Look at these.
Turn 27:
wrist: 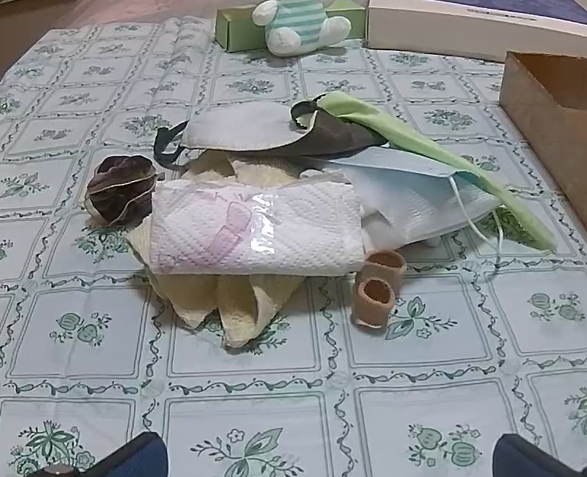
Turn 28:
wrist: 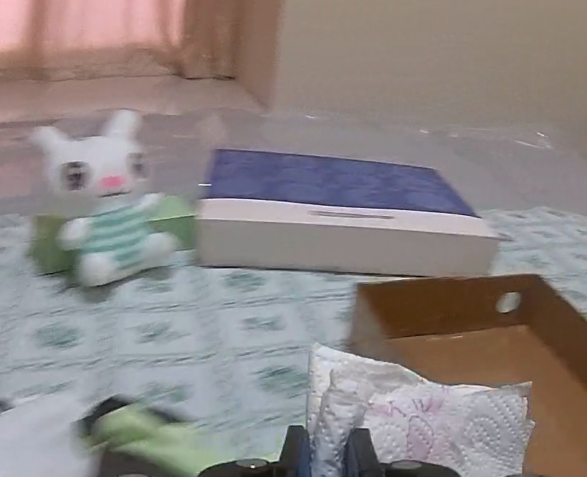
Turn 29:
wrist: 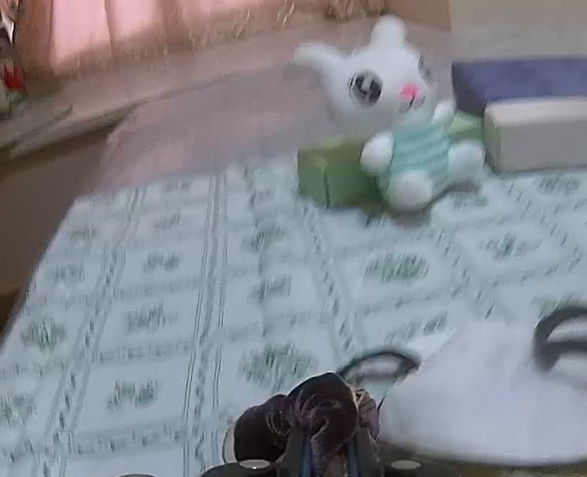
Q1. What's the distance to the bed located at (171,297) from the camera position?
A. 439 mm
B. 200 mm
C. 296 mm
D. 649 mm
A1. A.

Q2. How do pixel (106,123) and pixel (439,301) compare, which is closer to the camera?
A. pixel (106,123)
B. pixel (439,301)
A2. B.

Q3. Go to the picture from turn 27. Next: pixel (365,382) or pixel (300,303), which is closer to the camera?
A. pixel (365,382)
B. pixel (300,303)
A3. A.

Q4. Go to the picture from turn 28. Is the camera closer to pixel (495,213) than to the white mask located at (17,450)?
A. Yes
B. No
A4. B.

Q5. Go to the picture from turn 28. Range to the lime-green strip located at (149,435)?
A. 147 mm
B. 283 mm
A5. B.

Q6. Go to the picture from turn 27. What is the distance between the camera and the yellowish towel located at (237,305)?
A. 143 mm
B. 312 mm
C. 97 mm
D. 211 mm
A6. B.

